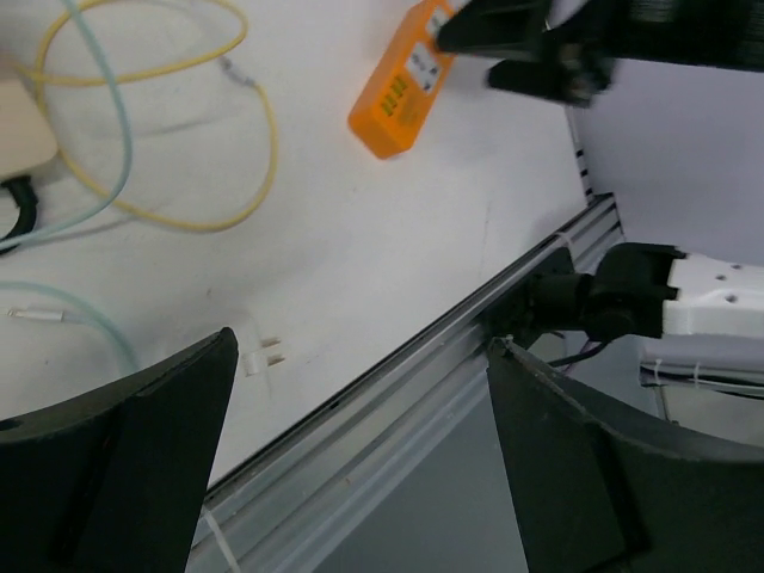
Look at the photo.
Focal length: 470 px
Do I correct left or right to get aligned with the cream power strip at (28, 140)? Tell me briefly.
My answer: left.
How much further along its pointing direction must the tool tip go to reach the level of the cream power strip at (28, 140)? Tell me briefly.
About 10.6 centimetres along the axis.
